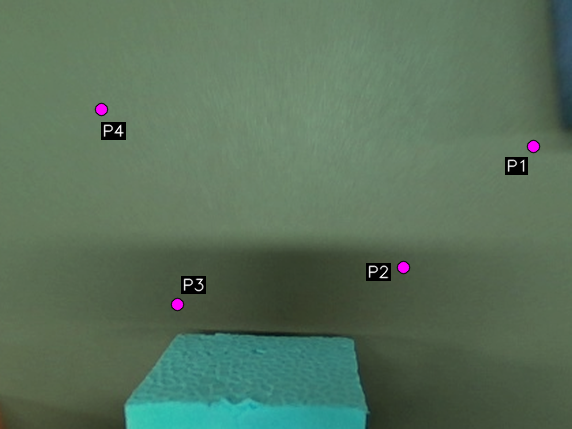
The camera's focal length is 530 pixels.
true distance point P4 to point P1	15.3 centimeters
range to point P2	18.9 centimeters
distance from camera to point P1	18.5 centimeters
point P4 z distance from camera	19.1 centimeters
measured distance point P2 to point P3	8.3 centimeters
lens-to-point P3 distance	19.3 centimeters
